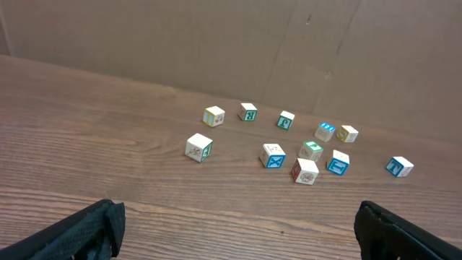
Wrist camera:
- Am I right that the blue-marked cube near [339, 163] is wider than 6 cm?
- No
